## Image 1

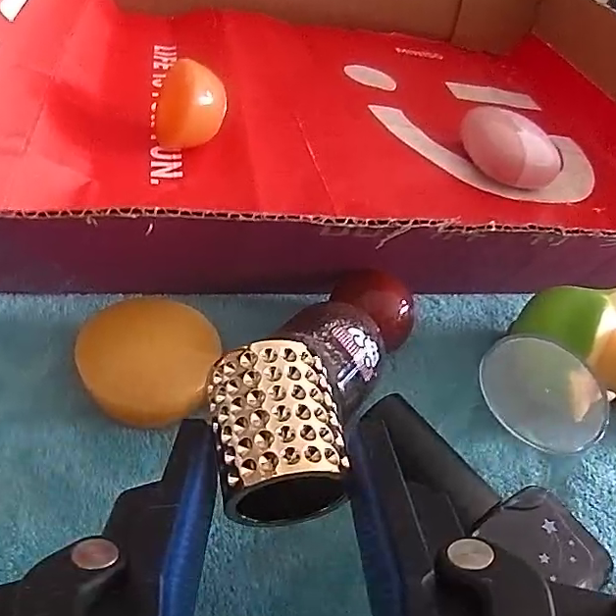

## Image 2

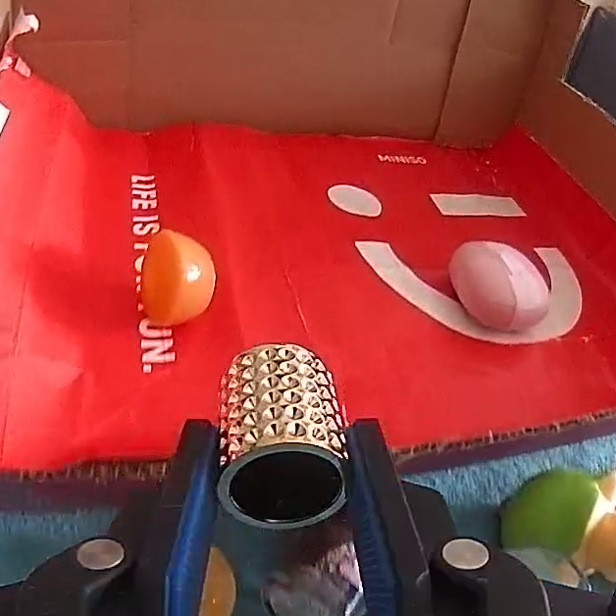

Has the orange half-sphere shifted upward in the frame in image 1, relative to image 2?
Yes.
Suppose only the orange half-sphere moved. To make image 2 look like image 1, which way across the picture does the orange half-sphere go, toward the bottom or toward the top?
Toward the top.
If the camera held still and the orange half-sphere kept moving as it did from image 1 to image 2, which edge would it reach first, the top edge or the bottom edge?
The bottom edge.
